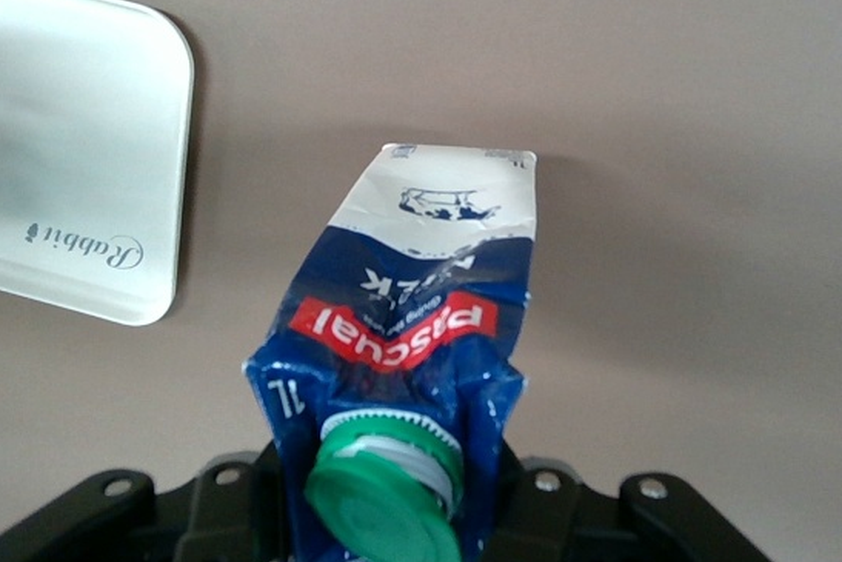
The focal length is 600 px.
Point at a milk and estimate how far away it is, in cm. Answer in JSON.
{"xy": [411, 304], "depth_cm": 15.8}
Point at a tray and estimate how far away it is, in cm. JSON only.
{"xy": [51, 150], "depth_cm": 39.0}
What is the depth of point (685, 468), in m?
0.421
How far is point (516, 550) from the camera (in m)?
0.091
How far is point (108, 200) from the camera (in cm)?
39.7
